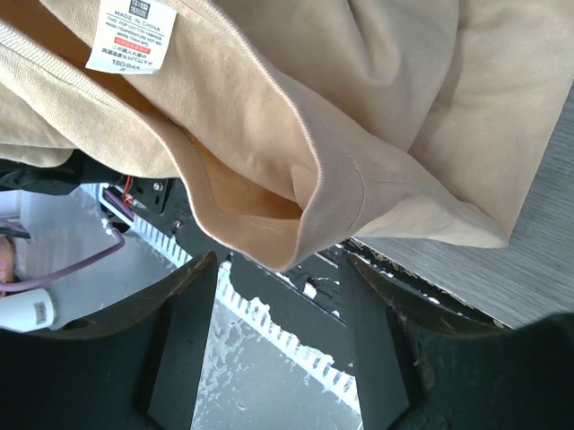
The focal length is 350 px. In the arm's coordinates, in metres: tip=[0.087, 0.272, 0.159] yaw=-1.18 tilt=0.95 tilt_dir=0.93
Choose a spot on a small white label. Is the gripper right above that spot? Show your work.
Small white label: at (134, 29)
Where the gripper would land: (390, 226)
Offset right in the image ~ -0.036 m
Offset up in the image ~ 0.089 m
Image right, in the arm's axes = (cos(yaw), sin(yaw)) = (cos(-1.18), sin(-1.18)) = (0.381, -0.925)
Image up, in the arm's axes = (-sin(yaw), cos(yaw)) = (0.925, 0.381)
Move = offset right * image right + offset up * image up = -0.036 * (0.381, -0.925) + 0.089 * (0.925, 0.381) = (0.069, 0.067) m
Target = tip + move = (0.087, 0.272) + (0.069, 0.067) = (0.156, 0.339) m
Length of the move = sqrt(0.069**2 + 0.067**2) = 0.096 m
Lined up (within 0.02 m)? 0.096 >= 0.02, so no
